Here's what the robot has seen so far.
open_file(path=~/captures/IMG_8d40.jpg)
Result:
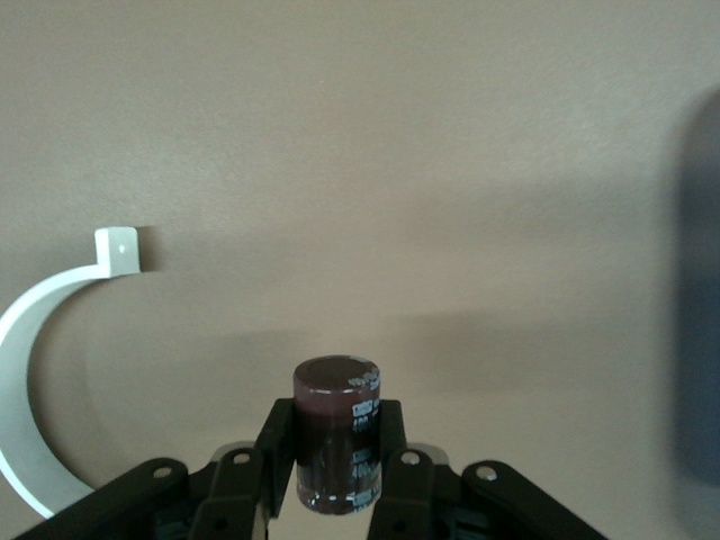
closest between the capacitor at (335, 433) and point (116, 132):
The capacitor at (335, 433)
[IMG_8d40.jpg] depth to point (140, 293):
0.243 meters
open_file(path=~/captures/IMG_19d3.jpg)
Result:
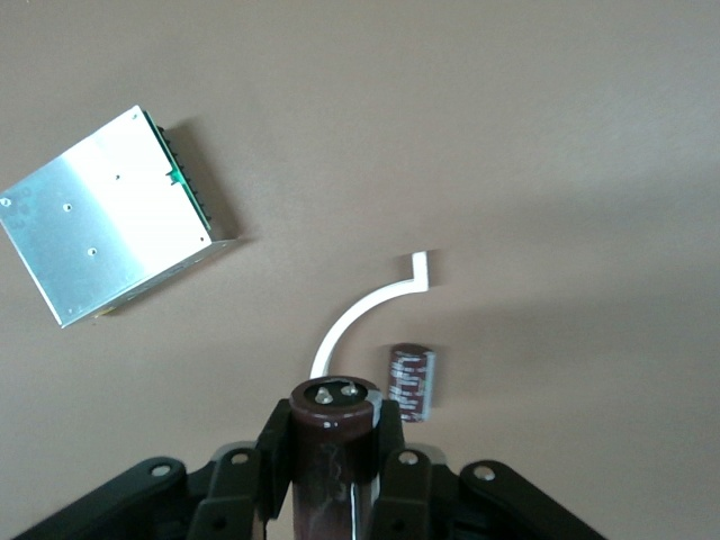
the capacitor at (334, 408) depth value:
0.135 meters
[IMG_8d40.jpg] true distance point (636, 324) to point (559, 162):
0.098 meters
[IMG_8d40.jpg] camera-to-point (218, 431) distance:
0.255 meters
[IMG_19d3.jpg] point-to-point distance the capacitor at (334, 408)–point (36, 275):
0.273 meters
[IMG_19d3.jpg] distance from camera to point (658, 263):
0.283 meters
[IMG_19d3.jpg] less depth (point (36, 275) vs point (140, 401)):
Point (36, 275)
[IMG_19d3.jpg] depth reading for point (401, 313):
0.309 meters
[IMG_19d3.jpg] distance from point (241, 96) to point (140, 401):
0.247 meters
